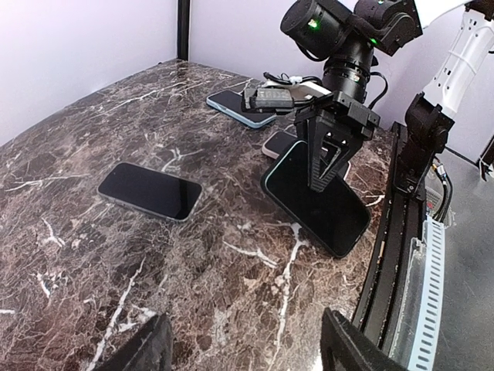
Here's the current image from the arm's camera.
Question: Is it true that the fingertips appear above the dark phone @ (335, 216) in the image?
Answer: no

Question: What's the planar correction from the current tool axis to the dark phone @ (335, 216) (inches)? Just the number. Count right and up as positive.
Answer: 4.4, -2.9

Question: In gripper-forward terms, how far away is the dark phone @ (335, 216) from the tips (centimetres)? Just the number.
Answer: 20.9

